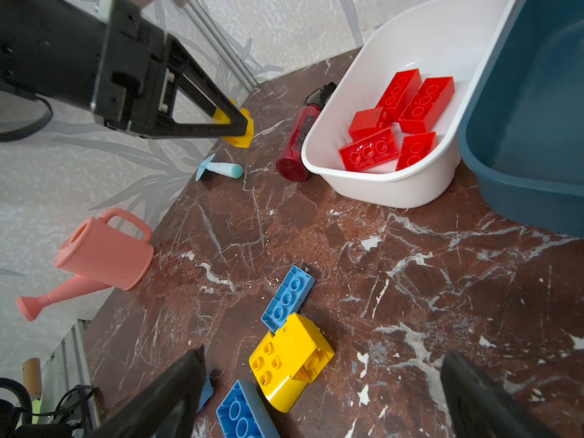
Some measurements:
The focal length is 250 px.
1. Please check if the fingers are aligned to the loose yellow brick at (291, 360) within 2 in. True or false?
False
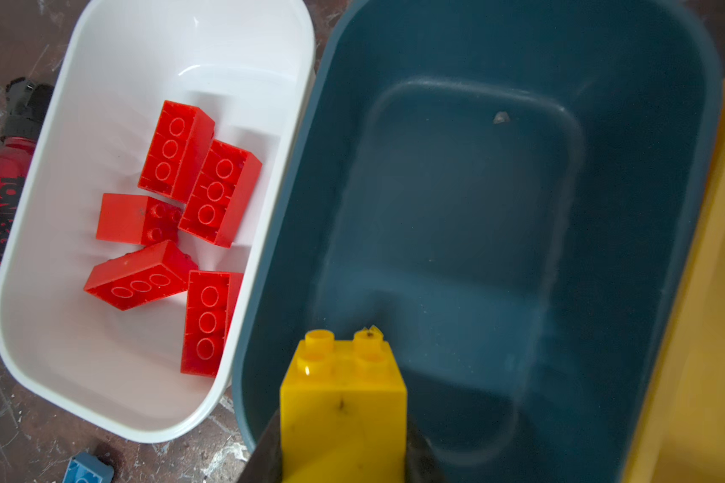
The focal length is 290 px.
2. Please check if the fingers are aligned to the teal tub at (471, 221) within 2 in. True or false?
False
